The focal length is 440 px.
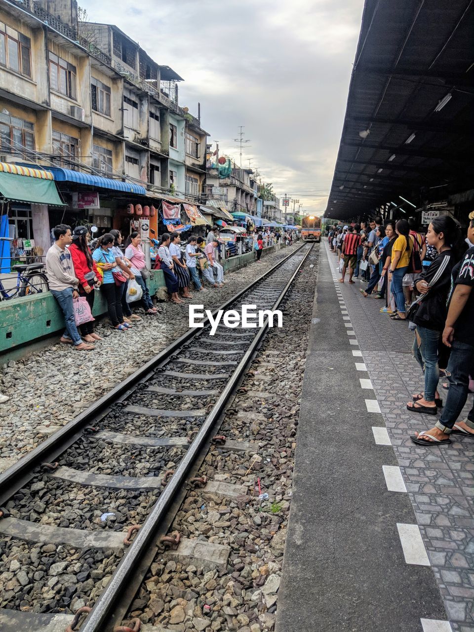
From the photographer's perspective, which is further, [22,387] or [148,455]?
[22,387]

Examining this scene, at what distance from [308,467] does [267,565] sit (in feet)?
3.55

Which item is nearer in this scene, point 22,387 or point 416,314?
point 416,314

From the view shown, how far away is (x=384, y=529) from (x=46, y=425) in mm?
3455

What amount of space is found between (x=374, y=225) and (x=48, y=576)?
43.3ft

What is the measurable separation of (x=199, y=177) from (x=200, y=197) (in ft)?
11.3

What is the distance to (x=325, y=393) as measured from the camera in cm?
541

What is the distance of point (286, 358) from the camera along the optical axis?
7.15 metres

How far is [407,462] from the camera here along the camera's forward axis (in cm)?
379

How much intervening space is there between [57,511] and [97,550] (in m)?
0.59

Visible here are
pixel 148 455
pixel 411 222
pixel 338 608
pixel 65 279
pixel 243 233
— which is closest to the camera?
pixel 338 608

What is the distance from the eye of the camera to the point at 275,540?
302 centimetres

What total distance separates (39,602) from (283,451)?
2304 millimetres

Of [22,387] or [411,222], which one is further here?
[411,222]

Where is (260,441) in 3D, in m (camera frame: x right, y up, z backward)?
(0.23, -1.24, -4.40)

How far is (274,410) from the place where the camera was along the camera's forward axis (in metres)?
5.12

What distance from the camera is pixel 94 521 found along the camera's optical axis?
10.5ft

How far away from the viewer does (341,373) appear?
609 centimetres

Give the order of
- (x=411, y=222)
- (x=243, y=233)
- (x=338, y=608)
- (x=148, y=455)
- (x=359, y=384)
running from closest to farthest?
(x=338, y=608), (x=148, y=455), (x=359, y=384), (x=411, y=222), (x=243, y=233)

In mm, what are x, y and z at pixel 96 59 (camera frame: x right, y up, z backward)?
(-6567, 11949, -20656)

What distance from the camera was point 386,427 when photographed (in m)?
4.42

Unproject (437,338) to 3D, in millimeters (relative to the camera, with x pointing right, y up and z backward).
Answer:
(1931, -221, -4266)

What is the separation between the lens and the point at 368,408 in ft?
16.1
